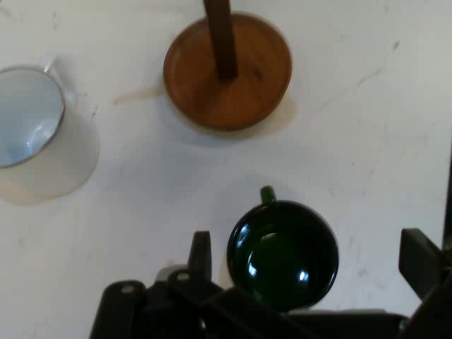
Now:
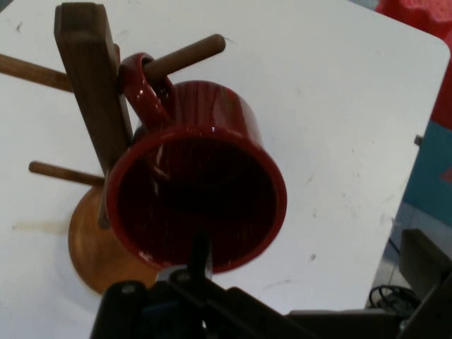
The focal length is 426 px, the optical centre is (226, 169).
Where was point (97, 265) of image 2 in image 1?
[199, 105]
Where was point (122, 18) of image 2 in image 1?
out of view
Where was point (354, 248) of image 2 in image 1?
[433, 28]
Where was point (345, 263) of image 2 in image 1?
[428, 43]
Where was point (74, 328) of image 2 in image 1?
[197, 160]
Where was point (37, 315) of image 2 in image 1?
[162, 159]
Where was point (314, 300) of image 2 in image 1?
[407, 82]
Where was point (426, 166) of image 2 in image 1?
out of view
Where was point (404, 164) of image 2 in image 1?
out of view
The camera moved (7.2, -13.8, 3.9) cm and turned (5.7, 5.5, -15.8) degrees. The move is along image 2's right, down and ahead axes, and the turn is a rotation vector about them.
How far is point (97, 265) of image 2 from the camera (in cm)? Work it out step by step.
In image 1: (199, 105)
Lens distortion: small
Without the rotation = (199, 105) rotated by (-5.7, -5.5, 15.8) degrees = (171, 136)
Shift in y = 136 − 265 = -129 px
Pixels from centre = 136 − 169 = -33 px
Depth = (focal length × move down − pixels from centre × move ahead) / shift = (426 × (-13.8) − (-33) × 3.9) / (-129) = (-5878.8 − (-128.7)) / (-129) = -5750.1 / (-129) = 44.6 cm
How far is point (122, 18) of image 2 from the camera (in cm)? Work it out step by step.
In image 1: out of view, so can't triangulate
Depth ≈ 61.4 cm
